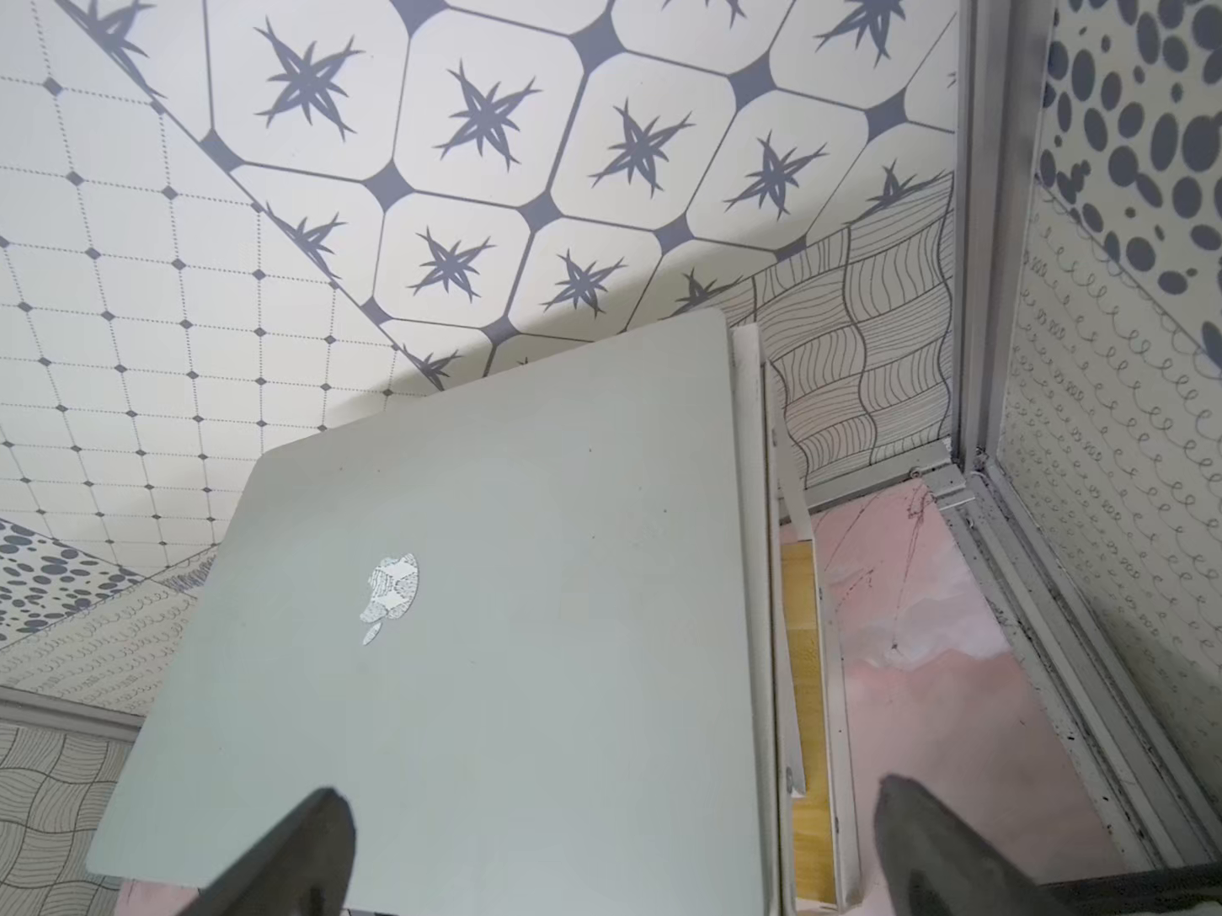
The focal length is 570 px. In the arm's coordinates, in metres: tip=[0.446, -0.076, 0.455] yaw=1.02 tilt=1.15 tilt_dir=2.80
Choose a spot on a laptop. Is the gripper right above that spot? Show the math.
Laptop: at (466, 643)
Spot straight below the gripper: (726, 862)
Gap right in the image ≈ -0.092 m
Gap up in the image ≈ 0.070 m
Image right, in the arm's axes = (cos(yaw), sin(yaw)) = (cos(1.02), sin(1.02)) = (0.523, 0.852)
Image up, in the arm's axes = (-sin(yaw), cos(yaw)) = (-0.852, 0.523)
Move = gap right × image right + gap up × image up = -0.092 × (0.523, 0.852) + 0.070 × (-0.852, 0.523) = (-0.108, -0.042) m
Target = tip + move = (0.446, -0.076) + (-0.108, -0.042) = (0.338, -0.118) m
Distance to move = √((-0.108)² + (-0.042)²) = 0.116 m
Lined up (within 0.02 m)? 0.116 ≥ 0.02, so no
